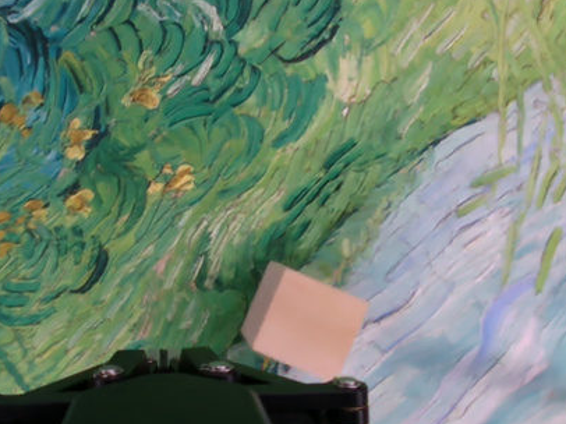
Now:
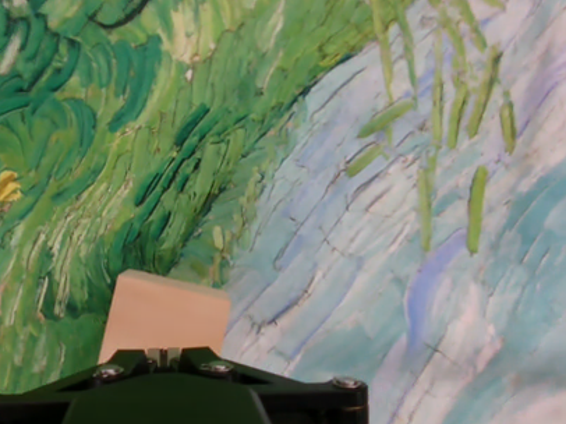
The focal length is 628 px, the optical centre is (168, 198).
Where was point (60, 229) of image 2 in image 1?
[220, 219]
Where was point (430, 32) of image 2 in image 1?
[539, 113]
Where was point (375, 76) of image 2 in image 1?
[491, 140]
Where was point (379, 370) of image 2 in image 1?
[450, 371]
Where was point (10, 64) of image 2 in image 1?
[202, 78]
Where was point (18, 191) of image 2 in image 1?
[192, 183]
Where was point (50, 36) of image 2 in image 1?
[238, 61]
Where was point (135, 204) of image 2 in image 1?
[284, 209]
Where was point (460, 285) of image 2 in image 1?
[523, 316]
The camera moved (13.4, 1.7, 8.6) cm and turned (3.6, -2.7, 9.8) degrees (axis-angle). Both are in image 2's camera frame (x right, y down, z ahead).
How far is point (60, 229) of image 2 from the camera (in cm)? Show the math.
Same point in image 1: (220, 219)
Lens distortion: small
With the camera's turn undone = (220, 219) rotated by (-3.6, 2.7, -9.8) degrees = (256, 247)
Parallax in x = 256 - 60 = 196 px
Pixels from centre = 256 - 168 = 88 px
Depth = (focal length * move right - pixels from centre * move ahead) / parallax = (628 * 13.4 - 88 * 8.6) / 196 = (8415.2 - 756.8) / 196 = 7658.4 / 196 = 39.1 cm
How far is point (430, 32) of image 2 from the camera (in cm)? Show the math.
Same point in image 1: (539, 113)
Lens distortion: small
With the camera's turn undone = (539, 113) rotated by (-3.6, 2.7, -9.8) degrees = (559, 85)
Parallax in x = 559 - 430 = 129 px
Pixels from centre = 559 - 168 = 391 px
Depth = (focal length * move right - pixels from centre * move ahead) / parallax = (628 * 13.4 - 391 * 8.6) / 129 = (8415.2 - 3362.6) / 129 = 5052.6 / 129 = 39.2 cm
